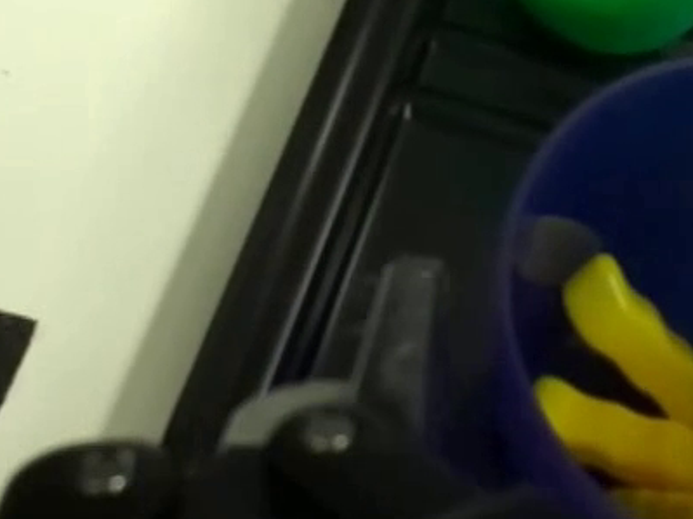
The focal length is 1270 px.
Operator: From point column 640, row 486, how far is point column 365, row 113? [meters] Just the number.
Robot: 0.083
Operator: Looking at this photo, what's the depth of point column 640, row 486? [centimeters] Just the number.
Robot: 21.9
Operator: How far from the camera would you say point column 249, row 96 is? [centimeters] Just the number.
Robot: 26.8
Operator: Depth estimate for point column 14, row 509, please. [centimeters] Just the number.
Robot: 11.1
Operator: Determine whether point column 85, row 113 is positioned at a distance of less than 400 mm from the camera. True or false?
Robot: True.
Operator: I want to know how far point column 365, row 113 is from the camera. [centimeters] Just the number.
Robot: 23.8
